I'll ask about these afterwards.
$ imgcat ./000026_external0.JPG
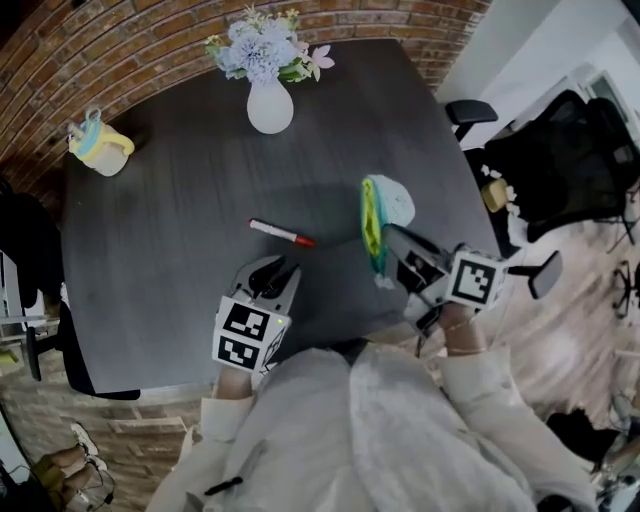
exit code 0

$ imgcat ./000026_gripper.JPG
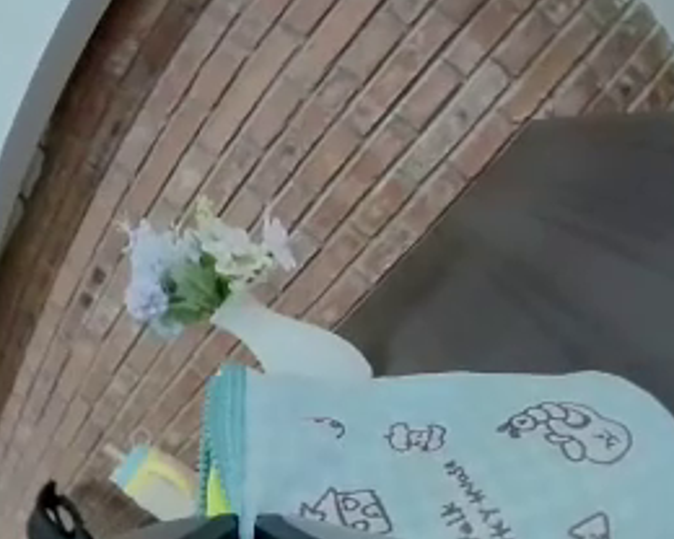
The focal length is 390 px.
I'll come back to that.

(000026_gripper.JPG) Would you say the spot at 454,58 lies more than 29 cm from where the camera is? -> Yes
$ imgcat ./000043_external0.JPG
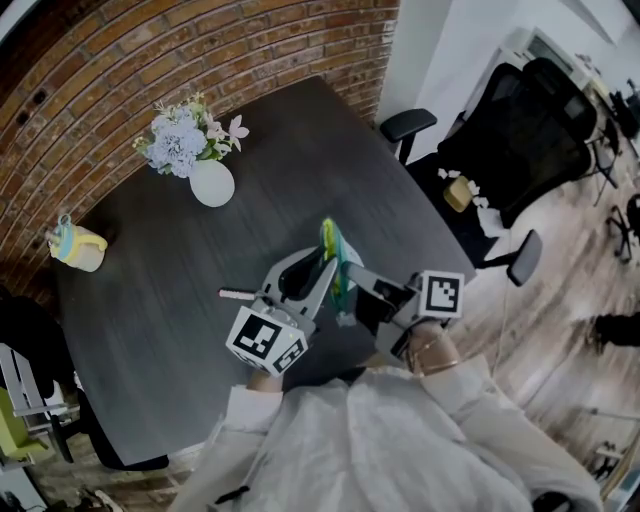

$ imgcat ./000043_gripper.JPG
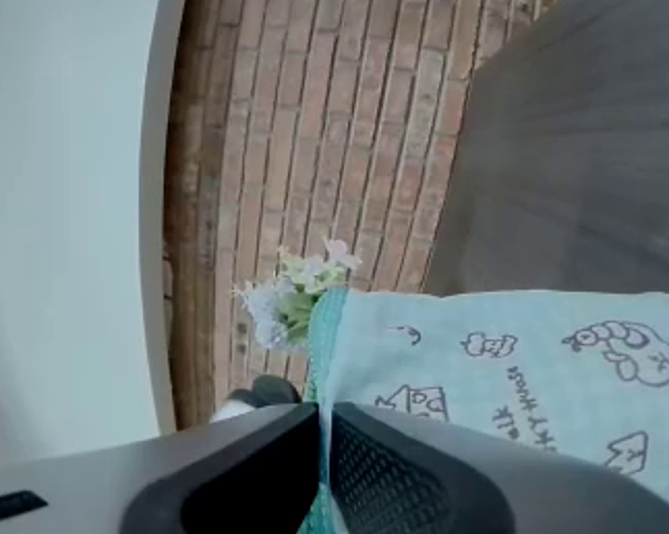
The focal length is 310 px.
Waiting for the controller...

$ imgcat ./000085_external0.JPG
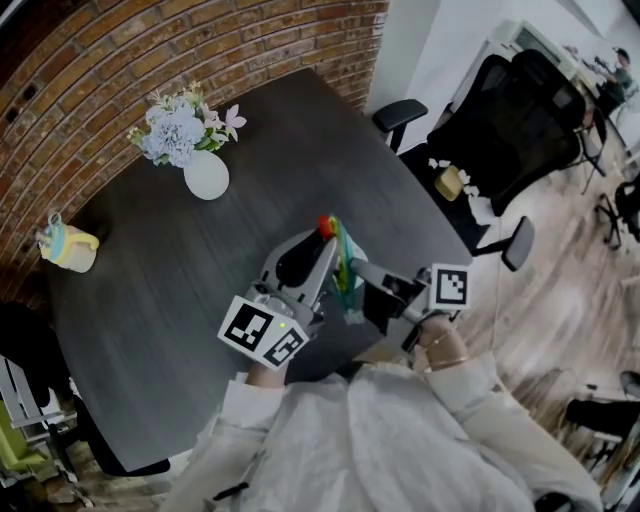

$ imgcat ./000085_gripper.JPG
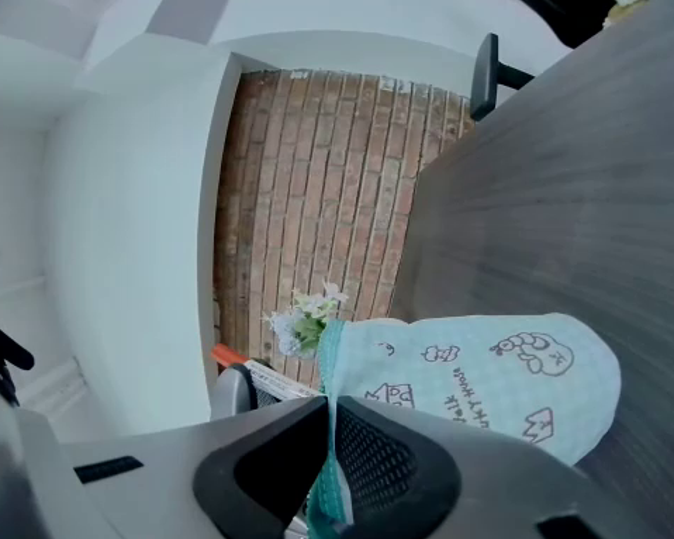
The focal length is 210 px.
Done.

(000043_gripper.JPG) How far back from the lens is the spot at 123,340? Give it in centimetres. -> 76.3 cm
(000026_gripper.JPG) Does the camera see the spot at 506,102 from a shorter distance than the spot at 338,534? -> No
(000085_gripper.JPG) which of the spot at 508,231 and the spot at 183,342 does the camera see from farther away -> The spot at 183,342
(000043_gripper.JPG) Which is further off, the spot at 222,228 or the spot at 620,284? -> The spot at 222,228
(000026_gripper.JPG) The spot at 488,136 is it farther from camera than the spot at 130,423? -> No
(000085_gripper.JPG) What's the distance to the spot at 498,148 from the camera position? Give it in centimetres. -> 23.3 cm
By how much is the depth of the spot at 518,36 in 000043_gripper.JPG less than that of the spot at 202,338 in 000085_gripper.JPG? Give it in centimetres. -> 34.9 cm
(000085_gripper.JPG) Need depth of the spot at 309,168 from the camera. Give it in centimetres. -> 68.1 cm
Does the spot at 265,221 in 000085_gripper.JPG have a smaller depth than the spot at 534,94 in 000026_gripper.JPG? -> No
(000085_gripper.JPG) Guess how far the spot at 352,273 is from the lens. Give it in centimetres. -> 72.5 cm
